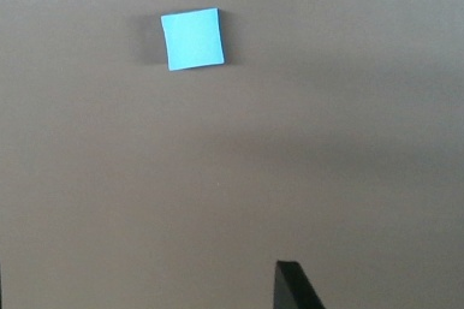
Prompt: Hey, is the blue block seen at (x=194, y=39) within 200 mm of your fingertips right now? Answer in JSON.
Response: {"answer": false}

